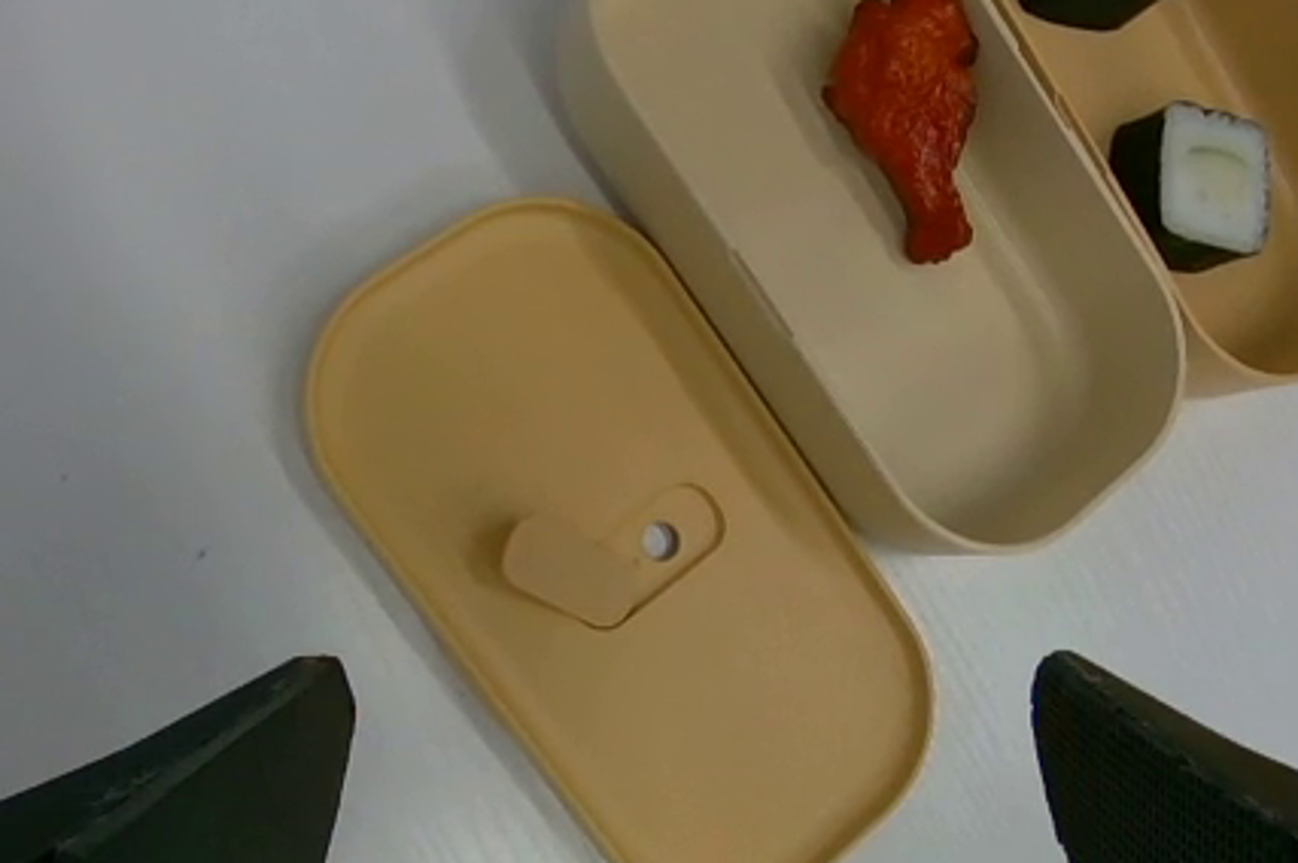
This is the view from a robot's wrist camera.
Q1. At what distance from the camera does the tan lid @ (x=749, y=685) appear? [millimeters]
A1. Approximately 308 mm.

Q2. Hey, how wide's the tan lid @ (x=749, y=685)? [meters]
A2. Approximately 0.102 m.

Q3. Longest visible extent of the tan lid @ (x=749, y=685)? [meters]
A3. Approximately 0.187 m.

